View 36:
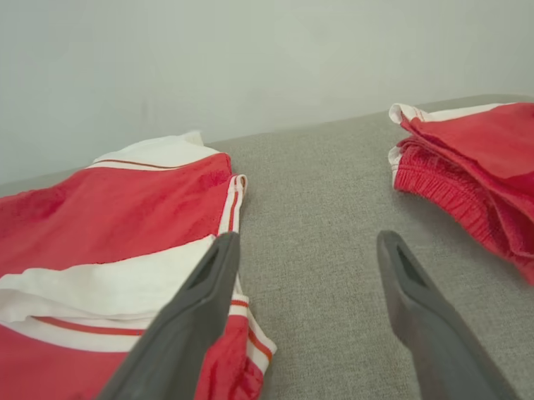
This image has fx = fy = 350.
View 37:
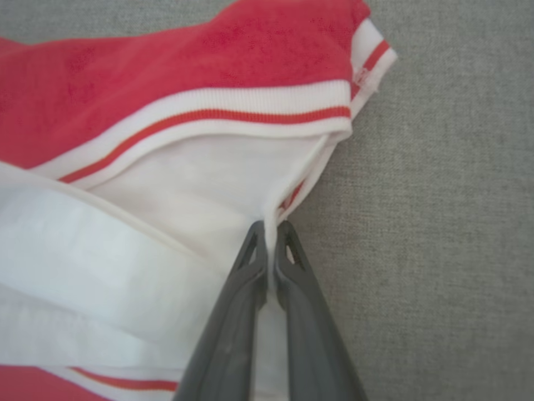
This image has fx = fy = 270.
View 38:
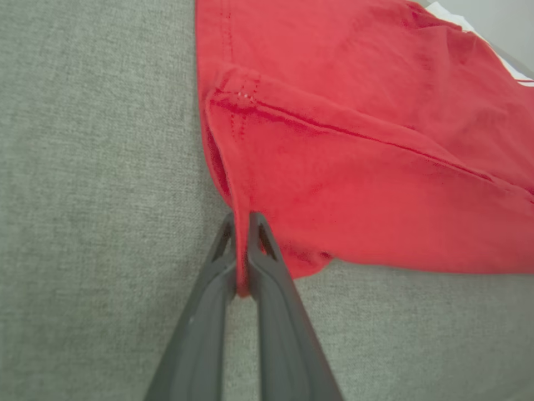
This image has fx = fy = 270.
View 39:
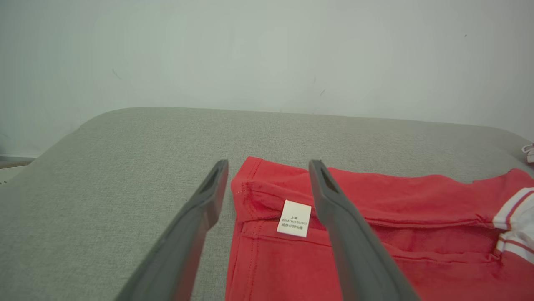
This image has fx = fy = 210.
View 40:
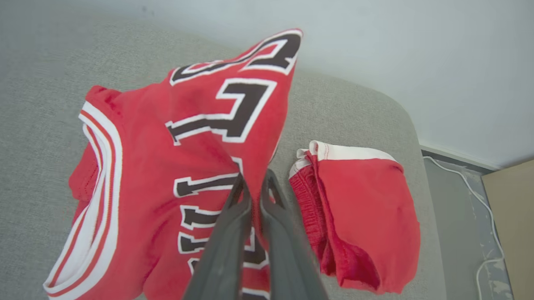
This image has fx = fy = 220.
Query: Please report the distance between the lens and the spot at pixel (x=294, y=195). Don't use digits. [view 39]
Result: Nineteen centimetres
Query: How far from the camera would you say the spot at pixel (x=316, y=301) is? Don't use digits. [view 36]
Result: Twenty centimetres
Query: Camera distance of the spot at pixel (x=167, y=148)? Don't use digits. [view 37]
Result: Nine centimetres
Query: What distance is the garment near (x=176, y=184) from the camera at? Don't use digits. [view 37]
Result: Ten centimetres
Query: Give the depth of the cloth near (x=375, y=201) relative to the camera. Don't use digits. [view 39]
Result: Twenty-two centimetres
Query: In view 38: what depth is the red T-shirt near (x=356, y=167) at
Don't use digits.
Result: Fourteen centimetres
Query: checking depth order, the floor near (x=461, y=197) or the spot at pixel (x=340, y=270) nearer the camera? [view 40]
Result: The spot at pixel (x=340, y=270)
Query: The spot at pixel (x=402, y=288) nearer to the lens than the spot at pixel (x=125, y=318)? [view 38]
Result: No
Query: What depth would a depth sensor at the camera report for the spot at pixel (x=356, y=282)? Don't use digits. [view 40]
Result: Nineteen centimetres
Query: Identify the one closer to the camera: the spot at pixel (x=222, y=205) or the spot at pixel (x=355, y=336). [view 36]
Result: The spot at pixel (x=355, y=336)
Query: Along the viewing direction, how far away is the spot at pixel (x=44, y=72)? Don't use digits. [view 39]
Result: Fifty-two centimetres
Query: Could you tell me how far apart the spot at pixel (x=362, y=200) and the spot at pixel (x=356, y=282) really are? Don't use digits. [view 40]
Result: Eight centimetres
